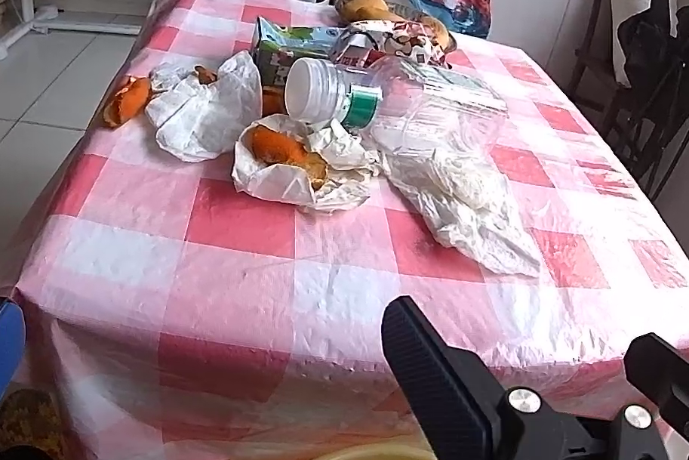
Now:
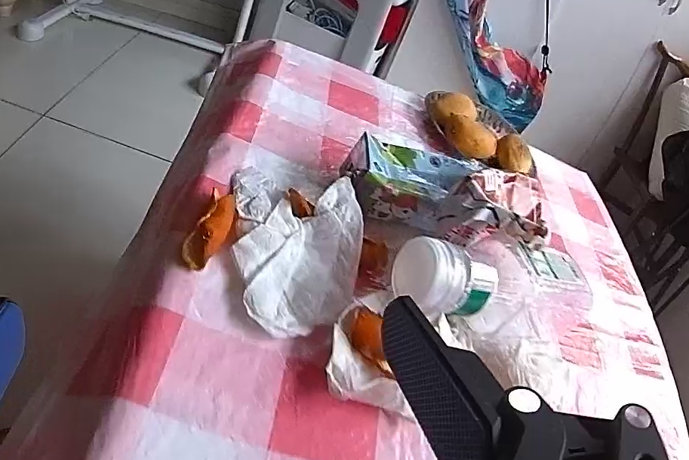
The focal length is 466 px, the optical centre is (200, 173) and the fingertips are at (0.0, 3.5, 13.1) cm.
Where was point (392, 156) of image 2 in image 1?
[290, 34]
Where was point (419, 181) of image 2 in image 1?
[316, 46]
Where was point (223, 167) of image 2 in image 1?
[142, 68]
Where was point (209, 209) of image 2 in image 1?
[125, 87]
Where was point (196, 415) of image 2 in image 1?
[118, 221]
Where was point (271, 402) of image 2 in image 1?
[186, 208]
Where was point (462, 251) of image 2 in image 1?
[339, 68]
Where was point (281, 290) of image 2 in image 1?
[191, 131]
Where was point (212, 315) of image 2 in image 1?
[132, 156]
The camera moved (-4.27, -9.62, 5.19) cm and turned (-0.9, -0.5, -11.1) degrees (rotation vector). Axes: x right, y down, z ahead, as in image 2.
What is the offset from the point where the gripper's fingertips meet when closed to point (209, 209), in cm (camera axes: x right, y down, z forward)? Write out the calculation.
In image 1: (125, 87)
Lens distortion: small
Without the rotation = (125, 87) rotated by (0.9, 0.5, 11.1) degrees = (148, 67)
Disparity in y = 67 - 209 = -142 px
Pixels from centre = 67 - 173 = -106 px
Depth = (focal length × move down - pixels from centre × move ahead) / disparity = (466 × (-9.62) - (-106) × 5.19) / (-142) = (-4482.92 - (-550.14)) / (-142) = -3932.78 / (-142) = 27.7 cm
Right of the camera = (x - centre x) × depth / focal length = (209 - 200) × 27.7 / 466 = 0.5 cm
Down from the camera = (y - centre y) × depth / focal length = (209 - 173) × 27.7 / 466 = 2.1 cm
From the fingertips = (right, down, depth) - fingertips = (0.5, 2.1, 27.7) - (0.0, 3.5, 13.1) = (0.5, -1.4, 14.6) cm
Between the fingers? no
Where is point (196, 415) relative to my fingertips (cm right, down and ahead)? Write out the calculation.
In image 1: (118, 221)
Lens distortion: too large to triangulate
Depth by eye ≈ 18.9 cm
Right of the camera ≈ -0.2 cm
Down from the camera ≈ 10.8 cm
From the fingertips = (right, down, depth) - fingertips = (-0.2, 10.8, 18.9) - (0.0, 3.5, 13.1) = (-0.2, 7.3, 5.8) cm
Between the fingers? no
